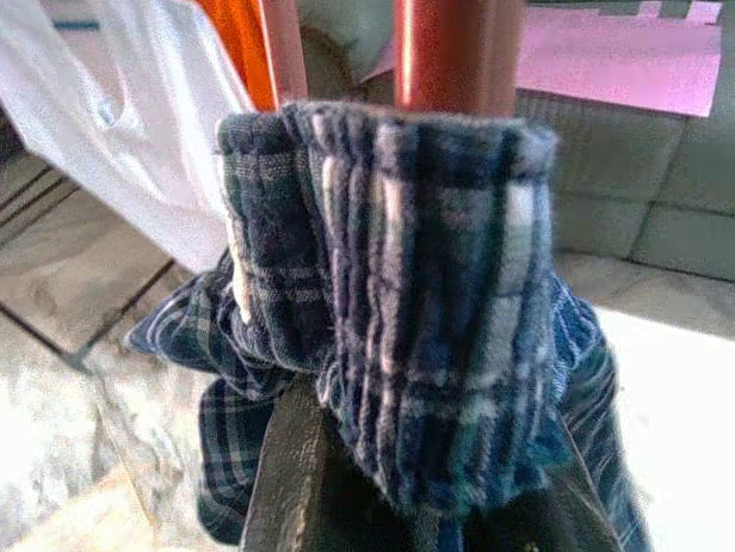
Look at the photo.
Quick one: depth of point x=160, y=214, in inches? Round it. About 33 in.
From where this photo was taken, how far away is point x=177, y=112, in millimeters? 681 mm, roughly.
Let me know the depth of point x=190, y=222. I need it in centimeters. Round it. Close to 83 cm.
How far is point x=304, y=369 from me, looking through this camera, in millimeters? Estimated at 69 mm.
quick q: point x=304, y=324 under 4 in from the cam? yes
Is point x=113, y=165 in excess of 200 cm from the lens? no
